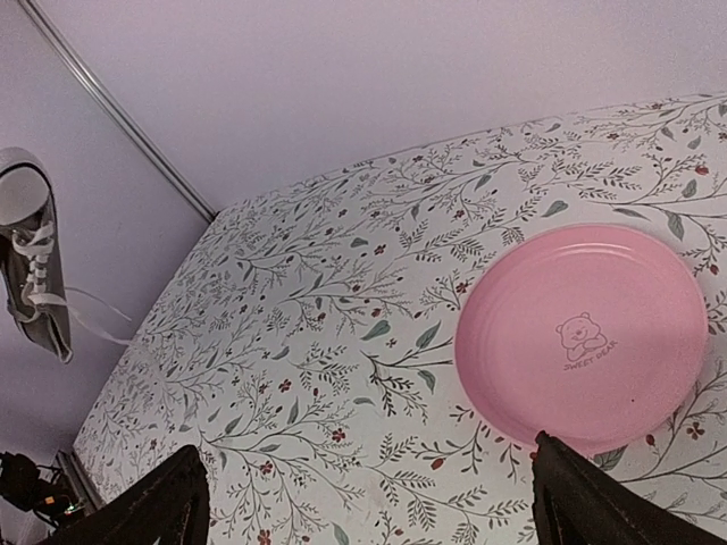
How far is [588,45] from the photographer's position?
0.375 m

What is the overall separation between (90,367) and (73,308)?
0.468 ft

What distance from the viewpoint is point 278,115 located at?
26.24 inches

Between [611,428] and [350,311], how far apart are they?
298 mm

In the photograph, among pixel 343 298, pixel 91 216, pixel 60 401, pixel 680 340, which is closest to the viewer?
pixel 680 340

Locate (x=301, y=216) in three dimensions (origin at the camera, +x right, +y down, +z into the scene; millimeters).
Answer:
(-112, -95, 673)

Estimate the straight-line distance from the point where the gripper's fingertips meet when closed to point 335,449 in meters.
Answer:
0.252

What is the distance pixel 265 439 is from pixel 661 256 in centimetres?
40.4

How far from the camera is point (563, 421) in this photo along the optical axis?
0.745 ft

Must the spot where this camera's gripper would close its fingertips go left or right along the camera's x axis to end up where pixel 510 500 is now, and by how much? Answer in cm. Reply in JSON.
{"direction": "right", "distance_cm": 9.6}

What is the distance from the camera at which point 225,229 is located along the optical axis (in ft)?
2.780

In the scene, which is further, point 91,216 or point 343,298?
point 91,216

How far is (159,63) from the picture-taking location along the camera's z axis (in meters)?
0.643

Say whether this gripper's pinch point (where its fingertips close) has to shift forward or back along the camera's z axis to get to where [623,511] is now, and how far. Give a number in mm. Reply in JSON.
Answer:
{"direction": "back", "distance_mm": 40}

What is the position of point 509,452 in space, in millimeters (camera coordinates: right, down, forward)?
(102, 129, 241)

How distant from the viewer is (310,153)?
0.719 m

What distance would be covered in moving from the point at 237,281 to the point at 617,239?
56.3 centimetres

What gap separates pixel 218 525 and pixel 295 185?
2.110ft

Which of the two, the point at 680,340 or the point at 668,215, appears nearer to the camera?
the point at 680,340

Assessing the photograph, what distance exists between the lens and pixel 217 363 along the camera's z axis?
0.509m

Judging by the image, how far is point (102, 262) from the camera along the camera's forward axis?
0.775 meters

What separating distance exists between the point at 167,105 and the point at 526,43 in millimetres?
731

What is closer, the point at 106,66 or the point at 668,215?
the point at 668,215

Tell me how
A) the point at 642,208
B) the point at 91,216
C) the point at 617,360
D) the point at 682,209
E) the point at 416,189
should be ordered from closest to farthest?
the point at 617,360, the point at 682,209, the point at 642,208, the point at 416,189, the point at 91,216

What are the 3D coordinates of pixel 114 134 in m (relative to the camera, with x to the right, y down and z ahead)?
(-0.631, -0.342, 0.792)

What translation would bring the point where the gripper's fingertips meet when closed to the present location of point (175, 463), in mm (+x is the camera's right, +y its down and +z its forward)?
(-48, -4, -13)

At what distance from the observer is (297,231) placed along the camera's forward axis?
0.641m
